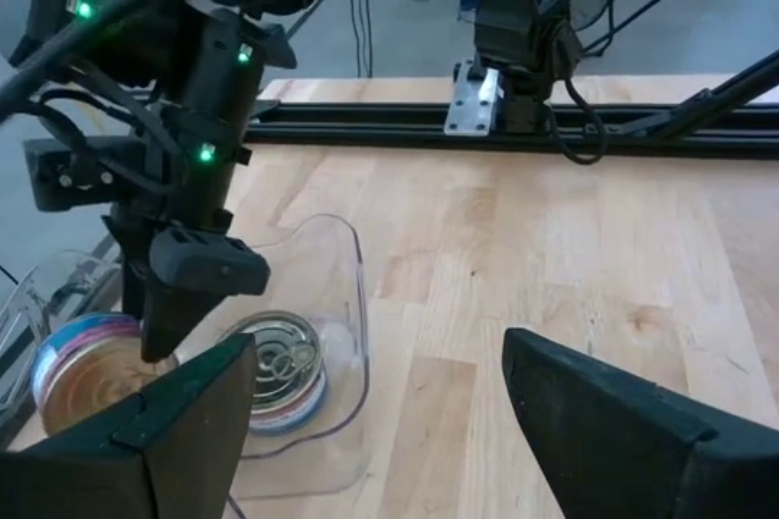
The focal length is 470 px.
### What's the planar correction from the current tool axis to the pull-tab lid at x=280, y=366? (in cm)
5.2 centimetres left / 14.0 centimetres down

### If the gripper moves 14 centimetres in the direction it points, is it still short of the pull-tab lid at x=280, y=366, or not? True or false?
True

